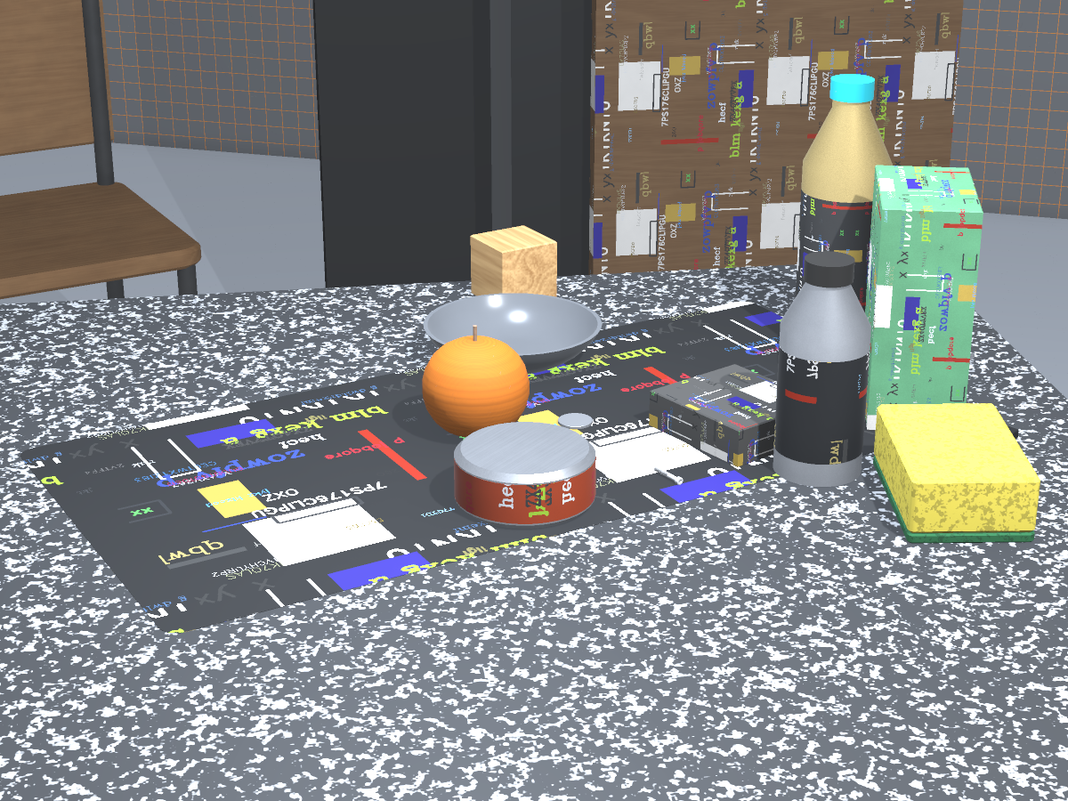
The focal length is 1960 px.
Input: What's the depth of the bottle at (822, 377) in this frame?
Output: Around 1.17 m.
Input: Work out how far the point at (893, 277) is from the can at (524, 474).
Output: approx 0.28 m
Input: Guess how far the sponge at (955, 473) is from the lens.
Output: 1.12 m from the camera.
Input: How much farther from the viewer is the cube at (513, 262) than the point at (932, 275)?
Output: Around 0.24 m deeper.
